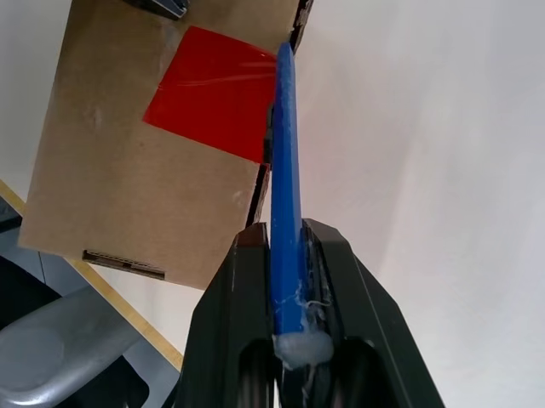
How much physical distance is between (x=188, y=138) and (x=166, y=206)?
0.087ft

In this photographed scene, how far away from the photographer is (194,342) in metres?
0.06

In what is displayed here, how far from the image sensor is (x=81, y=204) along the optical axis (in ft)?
0.40

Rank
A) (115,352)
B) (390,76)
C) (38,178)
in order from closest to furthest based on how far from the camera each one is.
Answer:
1. (38,178)
2. (390,76)
3. (115,352)

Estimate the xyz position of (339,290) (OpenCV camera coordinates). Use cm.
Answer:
(1.4, 1.7, 6.5)

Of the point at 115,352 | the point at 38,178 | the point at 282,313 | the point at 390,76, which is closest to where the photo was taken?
the point at 282,313

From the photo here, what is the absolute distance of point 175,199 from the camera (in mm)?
124

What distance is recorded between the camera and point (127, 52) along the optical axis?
0.12 metres

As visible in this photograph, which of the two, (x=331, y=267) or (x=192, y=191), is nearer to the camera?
(x=331, y=267)

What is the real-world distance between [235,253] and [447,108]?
178 millimetres

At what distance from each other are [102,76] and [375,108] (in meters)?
0.15

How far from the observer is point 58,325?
343 mm

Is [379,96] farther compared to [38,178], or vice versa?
[379,96]

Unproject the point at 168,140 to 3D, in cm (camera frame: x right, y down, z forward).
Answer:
(-3.7, -2.3, 12.5)

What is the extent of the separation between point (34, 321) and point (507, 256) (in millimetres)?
419

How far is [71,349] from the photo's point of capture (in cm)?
33.4

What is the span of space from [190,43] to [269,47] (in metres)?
0.03

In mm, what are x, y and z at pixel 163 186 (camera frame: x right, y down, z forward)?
(-38, -6, 124)

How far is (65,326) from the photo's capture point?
0.34 meters

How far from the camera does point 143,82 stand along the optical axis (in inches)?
4.91

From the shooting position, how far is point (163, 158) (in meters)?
0.12

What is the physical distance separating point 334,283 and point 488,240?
0.570 ft
